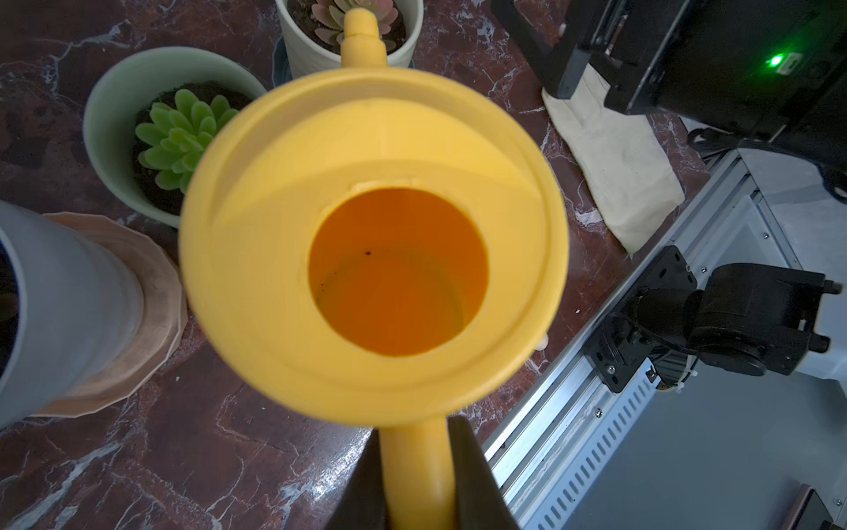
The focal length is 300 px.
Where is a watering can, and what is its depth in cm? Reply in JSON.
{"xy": [275, 229], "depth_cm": 6.0}
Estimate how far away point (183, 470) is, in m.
0.241
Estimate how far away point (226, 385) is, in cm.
25.4
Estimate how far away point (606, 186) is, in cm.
38.3
